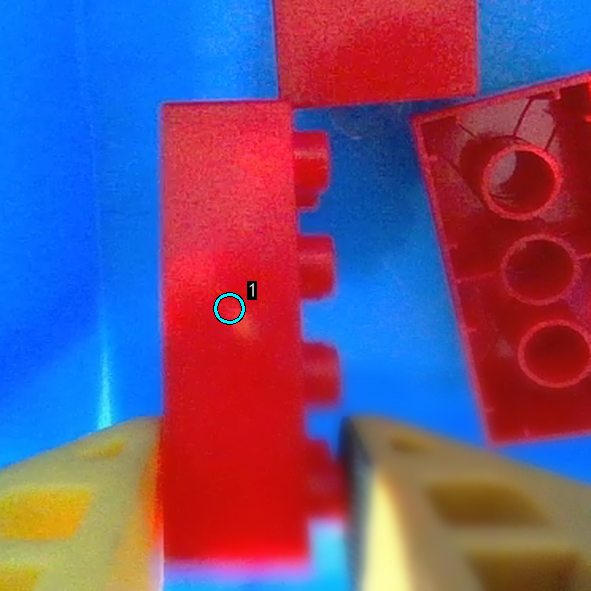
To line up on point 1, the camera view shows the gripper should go up.
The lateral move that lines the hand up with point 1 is 3 millimeters to the left.
